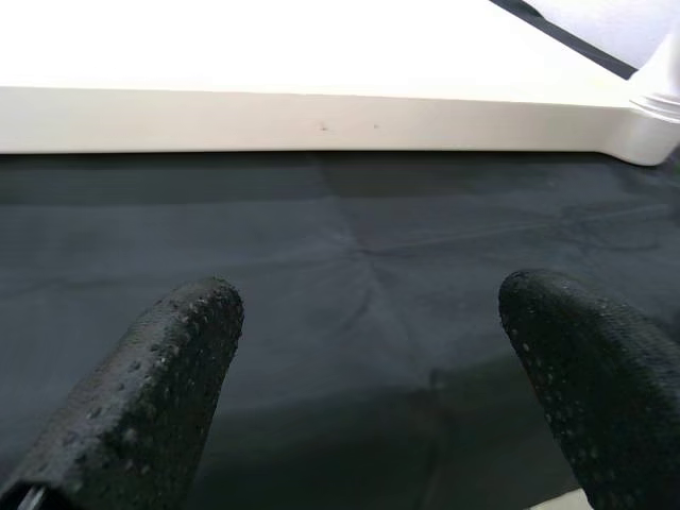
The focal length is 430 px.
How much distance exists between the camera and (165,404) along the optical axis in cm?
6.3

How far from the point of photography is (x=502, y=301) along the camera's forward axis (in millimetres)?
101

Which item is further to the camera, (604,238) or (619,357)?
(604,238)

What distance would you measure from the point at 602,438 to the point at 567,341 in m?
0.016

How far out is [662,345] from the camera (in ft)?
0.212

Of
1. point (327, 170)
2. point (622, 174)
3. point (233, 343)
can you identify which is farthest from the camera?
point (622, 174)

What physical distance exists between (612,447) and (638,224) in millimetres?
243

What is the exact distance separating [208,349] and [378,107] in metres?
0.201

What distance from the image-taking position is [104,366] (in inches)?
2.46

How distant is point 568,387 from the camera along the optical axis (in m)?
0.076

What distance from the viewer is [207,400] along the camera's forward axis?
79mm

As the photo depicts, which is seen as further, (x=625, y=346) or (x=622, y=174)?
(x=622, y=174)

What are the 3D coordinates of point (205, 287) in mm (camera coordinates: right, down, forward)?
(-27, 6, 84)

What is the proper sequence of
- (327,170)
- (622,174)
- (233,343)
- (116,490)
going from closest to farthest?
1. (116,490)
2. (233,343)
3. (327,170)
4. (622,174)

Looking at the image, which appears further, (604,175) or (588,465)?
(604,175)

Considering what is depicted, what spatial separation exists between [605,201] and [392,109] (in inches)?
5.91

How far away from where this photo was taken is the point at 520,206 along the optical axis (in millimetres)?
251

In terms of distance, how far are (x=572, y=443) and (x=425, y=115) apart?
0.217 m

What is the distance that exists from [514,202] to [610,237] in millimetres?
56

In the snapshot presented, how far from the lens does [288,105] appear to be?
0.232 m

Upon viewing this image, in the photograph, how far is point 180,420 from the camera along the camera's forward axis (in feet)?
0.222

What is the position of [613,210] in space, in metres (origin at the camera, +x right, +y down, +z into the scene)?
(0.167, -0.028, 0.270)

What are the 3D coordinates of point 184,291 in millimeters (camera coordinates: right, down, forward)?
(-31, 7, 83)
